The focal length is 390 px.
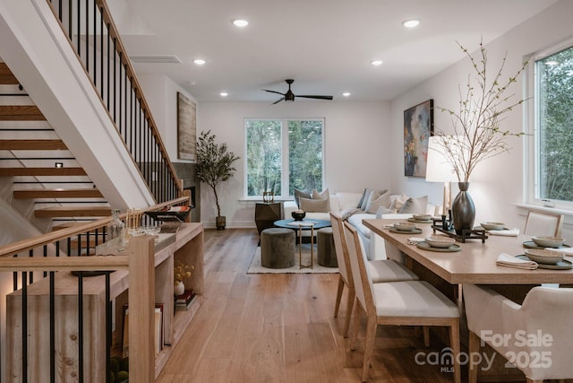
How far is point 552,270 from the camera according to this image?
1.76 metres

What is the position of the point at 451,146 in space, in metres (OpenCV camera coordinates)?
(1.91, -0.52, 4.49)

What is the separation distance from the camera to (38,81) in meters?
2.18

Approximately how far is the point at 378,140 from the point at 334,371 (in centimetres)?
644

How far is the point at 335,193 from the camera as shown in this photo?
26.9ft

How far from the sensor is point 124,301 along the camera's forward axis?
2893mm

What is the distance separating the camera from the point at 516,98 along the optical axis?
12.9ft

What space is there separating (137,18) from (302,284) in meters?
3.43

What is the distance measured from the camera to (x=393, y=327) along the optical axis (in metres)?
3.03

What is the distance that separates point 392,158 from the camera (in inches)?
316

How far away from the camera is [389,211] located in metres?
5.17

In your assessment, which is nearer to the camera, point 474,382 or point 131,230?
point 474,382

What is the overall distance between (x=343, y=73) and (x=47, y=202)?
13.7ft

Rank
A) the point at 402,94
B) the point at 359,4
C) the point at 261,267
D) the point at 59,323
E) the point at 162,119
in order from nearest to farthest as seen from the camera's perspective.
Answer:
the point at 59,323 → the point at 359,4 → the point at 261,267 → the point at 162,119 → the point at 402,94

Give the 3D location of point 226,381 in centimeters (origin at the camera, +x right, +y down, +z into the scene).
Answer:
(-35, 111, 227)

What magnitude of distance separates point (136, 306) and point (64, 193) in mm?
2397

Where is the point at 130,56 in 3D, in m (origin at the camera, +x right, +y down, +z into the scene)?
(-1.99, -1.71, 4.94)

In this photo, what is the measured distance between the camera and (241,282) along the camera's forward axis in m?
4.32

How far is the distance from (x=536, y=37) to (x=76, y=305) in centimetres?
421

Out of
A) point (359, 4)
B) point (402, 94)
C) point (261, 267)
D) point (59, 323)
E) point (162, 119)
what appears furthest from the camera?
point (402, 94)

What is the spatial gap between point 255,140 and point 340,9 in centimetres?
489

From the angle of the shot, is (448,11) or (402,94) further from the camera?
(402,94)

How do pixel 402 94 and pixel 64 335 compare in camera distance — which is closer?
pixel 64 335
